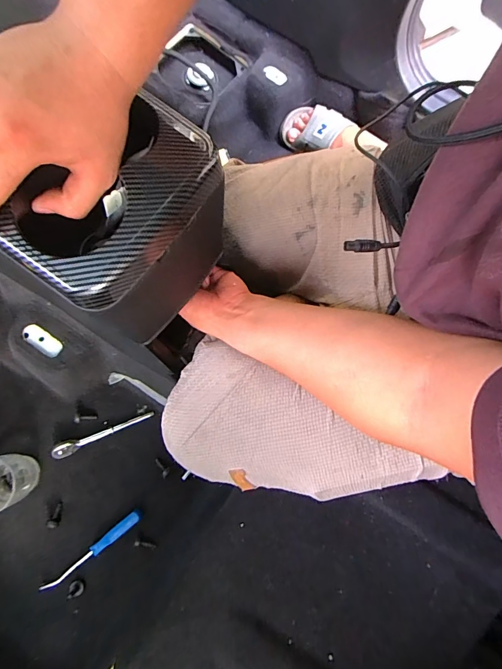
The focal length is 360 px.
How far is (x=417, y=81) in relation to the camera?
2.408 feet

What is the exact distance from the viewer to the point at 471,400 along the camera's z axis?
0.230 m

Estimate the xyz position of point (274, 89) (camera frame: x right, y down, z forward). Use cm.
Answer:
(5.1, -54.3, 79.5)

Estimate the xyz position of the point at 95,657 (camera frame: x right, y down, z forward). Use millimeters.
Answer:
(-234, 487, 541)

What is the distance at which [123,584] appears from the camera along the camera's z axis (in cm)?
64.5

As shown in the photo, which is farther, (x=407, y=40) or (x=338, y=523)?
(x=407, y=40)

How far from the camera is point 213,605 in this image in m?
0.457

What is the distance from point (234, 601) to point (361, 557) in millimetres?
175

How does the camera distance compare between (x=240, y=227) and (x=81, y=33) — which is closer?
(x=81, y=33)

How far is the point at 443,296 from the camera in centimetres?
29.1

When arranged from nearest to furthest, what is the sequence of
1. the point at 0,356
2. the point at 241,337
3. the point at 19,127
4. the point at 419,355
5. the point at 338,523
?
the point at 19,127
the point at 419,355
the point at 241,337
the point at 338,523
the point at 0,356

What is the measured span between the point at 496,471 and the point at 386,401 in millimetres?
99

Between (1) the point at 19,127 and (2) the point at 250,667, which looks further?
(2) the point at 250,667

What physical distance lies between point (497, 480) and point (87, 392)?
0.677m

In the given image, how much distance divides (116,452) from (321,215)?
56.5 centimetres

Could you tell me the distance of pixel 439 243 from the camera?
0.904 ft

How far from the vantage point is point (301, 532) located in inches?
18.78

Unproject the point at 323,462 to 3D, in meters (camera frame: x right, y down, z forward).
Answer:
(0.080, 0.142, 0.396)

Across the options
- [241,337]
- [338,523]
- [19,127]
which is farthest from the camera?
[338,523]

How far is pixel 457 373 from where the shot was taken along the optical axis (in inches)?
10.03

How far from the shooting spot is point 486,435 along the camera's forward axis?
8.32 inches

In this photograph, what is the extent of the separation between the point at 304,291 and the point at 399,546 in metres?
0.363

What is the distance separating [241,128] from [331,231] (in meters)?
0.528
